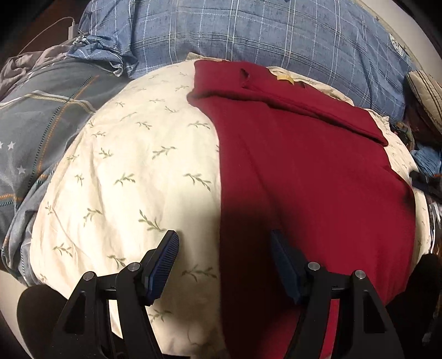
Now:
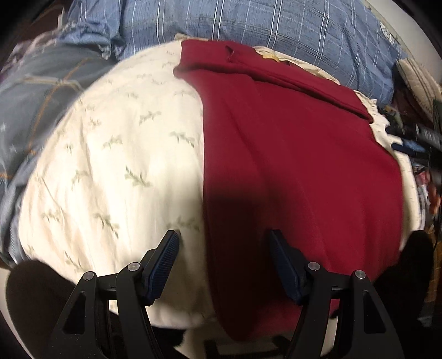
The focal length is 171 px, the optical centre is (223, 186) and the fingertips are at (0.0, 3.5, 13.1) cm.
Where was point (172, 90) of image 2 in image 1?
[186, 120]
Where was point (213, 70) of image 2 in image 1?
[228, 97]
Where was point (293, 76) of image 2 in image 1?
[310, 103]
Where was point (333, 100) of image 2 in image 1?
[349, 126]
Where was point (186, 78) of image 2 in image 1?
[200, 106]
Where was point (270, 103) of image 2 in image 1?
[289, 135]
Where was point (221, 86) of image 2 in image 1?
[236, 115]
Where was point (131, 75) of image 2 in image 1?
[143, 98]
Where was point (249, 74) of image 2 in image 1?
[265, 101]
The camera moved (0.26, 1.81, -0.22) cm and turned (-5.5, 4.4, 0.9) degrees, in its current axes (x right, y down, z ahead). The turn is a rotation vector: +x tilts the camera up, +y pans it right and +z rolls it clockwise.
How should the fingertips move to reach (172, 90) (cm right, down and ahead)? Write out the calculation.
In image 1: (186, 120)
Lens distortion: too large to triangulate
Depth by eye ≈ 14.1 cm
Right of the camera ≈ -4.9 cm
Down from the camera ≈ -9.3 cm
Offset = (right, down, depth) - fingertips = (-4.9, -9.3, 14.1) - (0.0, 3.5, 13.1) = (-4.9, -12.8, 1.0) cm
Between the fingers? no
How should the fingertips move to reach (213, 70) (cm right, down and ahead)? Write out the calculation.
In image 1: (228, 97)
Lens distortion: too large to triangulate
Depth by eye ≈ 15.8 cm
Right of the camera ≈ -1.2 cm
Down from the camera ≈ -12.9 cm
Offset = (right, down, depth) - fingertips = (-1.2, -12.9, 15.8) - (0.0, 3.5, 13.1) = (-1.2, -16.4, 2.7) cm
Between the fingers? no
